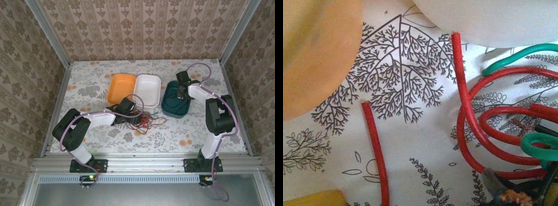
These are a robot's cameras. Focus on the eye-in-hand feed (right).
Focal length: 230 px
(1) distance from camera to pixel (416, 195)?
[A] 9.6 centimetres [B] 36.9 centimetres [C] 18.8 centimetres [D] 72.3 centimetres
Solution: [A] 9.6 centimetres
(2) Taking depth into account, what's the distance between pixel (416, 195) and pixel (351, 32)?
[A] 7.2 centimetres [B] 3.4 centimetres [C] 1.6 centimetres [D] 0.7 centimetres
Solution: [A] 7.2 centimetres
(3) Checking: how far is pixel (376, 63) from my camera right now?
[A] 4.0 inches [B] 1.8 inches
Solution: [A] 4.0 inches
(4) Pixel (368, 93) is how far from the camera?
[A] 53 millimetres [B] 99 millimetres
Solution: [B] 99 millimetres
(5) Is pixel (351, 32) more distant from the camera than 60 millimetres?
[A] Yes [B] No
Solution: [A] Yes
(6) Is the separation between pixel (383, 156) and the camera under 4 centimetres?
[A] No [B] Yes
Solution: [A] No
